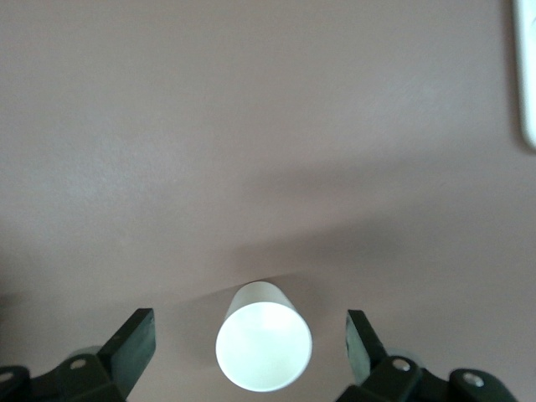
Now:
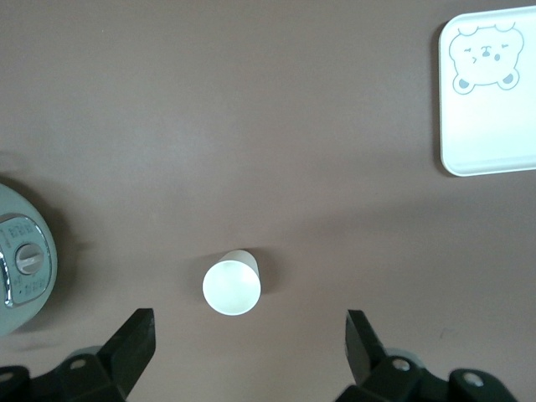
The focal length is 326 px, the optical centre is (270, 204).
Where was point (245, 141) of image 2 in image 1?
[258, 120]
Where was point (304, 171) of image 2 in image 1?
[344, 159]
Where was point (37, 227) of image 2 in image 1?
out of view
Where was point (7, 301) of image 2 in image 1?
out of view
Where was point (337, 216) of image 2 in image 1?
[392, 220]
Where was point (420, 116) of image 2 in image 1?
[493, 76]
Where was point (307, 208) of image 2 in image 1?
[351, 213]
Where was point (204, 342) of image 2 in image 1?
out of view
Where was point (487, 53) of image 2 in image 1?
out of view
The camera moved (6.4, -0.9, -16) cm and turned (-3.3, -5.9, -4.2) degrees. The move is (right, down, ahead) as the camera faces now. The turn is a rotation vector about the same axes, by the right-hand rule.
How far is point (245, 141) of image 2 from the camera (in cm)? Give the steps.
In image 1: (258, 120)
Lens distortion: small
With the camera's turn undone = (258, 120) rotated by (3.3, 5.9, 4.2) degrees = (299, 100)
Shift in x = 299 − 245 = 54 px
Pixels from centre = 299 − 270 = 29 px
Depth = (focal length × move right − pixels from centre × move ahead) / shift = (326 × 6.4 − 29 × (-16)) / 54 = (2086.4 − (-464)) / 54 = 2550.4 / 54 = 47.2 cm
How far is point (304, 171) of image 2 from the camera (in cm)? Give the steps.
In image 1: (344, 159)
Lens distortion: small
With the camera's turn undone = (344, 159) rotated by (3.3, 5.9, 4.2) degrees = (385, 145)
Shift in x = 385 − 304 = 81 px
Pixels from centre = 385 − 270 = 115 px
Depth = (focal length × move right − pixels from centre × move ahead) / shift = (326 × 6.4 − 115 × (-16)) / 81 = (2086.4 − (-1840)) / 81 = 3926.4 / 81 = 48.5 cm
